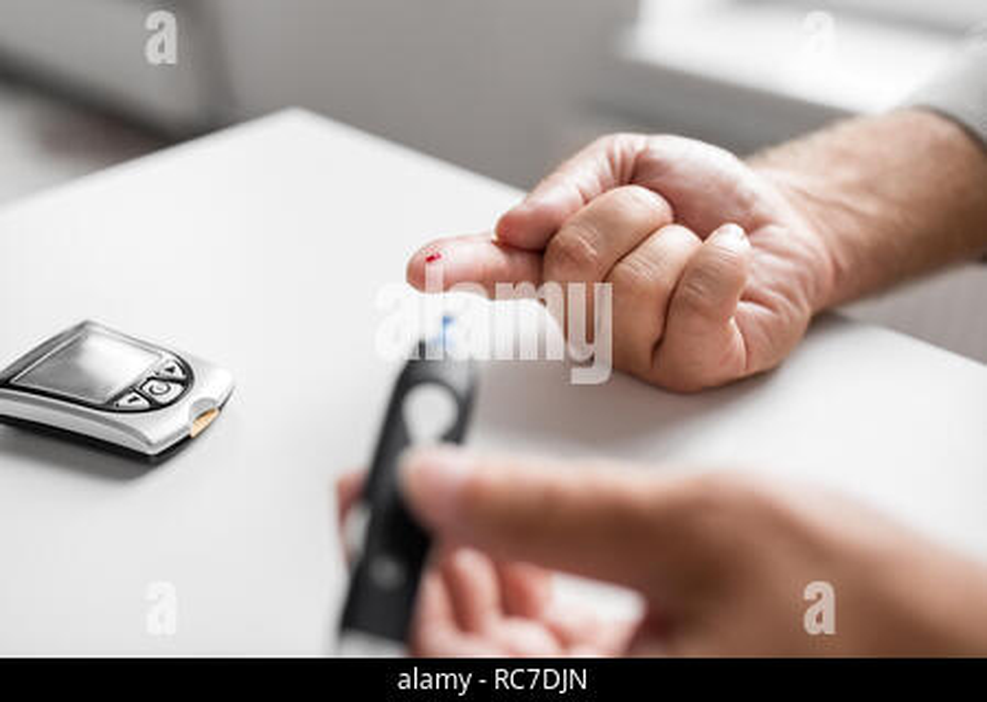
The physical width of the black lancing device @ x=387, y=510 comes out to 20 mm.
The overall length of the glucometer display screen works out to 51 mm.
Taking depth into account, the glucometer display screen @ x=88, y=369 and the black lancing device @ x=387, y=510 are 166 mm apart.
